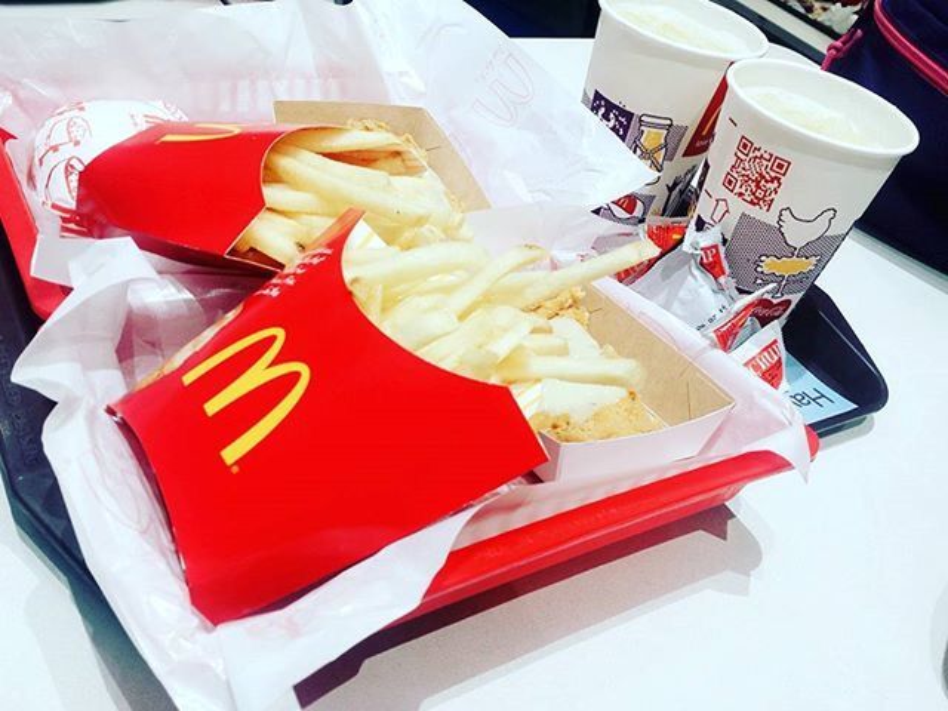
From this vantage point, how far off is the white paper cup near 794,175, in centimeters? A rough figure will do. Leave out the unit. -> 54
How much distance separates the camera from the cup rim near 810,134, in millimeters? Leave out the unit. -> 530
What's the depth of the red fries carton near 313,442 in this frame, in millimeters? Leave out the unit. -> 429
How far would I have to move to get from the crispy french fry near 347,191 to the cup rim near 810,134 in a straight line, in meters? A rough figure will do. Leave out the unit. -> 0.19
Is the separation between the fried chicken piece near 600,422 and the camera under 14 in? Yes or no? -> No
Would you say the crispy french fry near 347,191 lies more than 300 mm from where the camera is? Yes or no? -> Yes
